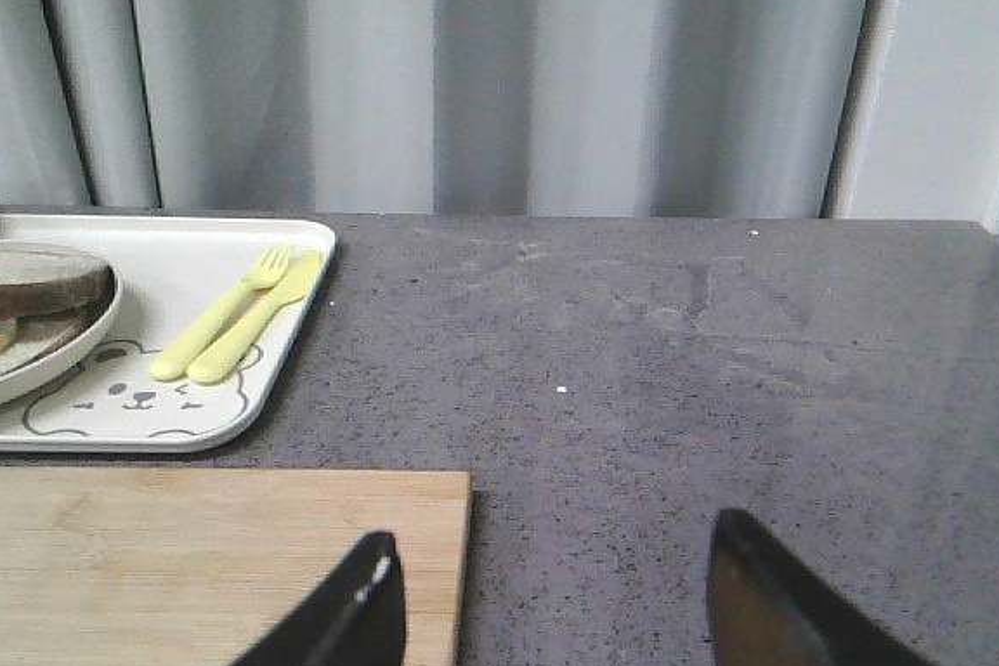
Operator: Compute the distance along the gripper's forward axis from the finger tips to the plate at column 44, row 370. Report lengths in cm.
Robot: 32.0 cm
Operator: Is the yellow cutlery at column 217, row 361 less than 22 cm from the gripper's fingertips? True or false?
Robot: False
Operator: Could you estimate how far the tray at column 106, row 406 is from the camera? Report lengths in cm.
Robot: 46.2 cm
